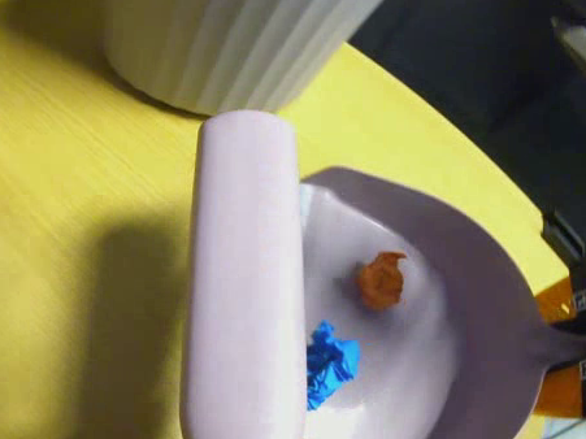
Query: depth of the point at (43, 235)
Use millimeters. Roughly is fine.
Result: 191 millimetres
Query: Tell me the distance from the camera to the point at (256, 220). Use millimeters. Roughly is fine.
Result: 124 millimetres
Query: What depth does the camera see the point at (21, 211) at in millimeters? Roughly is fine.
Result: 192 millimetres
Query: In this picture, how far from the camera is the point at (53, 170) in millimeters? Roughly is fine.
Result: 210 millimetres
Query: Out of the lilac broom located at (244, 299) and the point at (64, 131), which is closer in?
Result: the lilac broom located at (244, 299)
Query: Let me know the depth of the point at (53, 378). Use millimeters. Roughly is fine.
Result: 161 millimetres
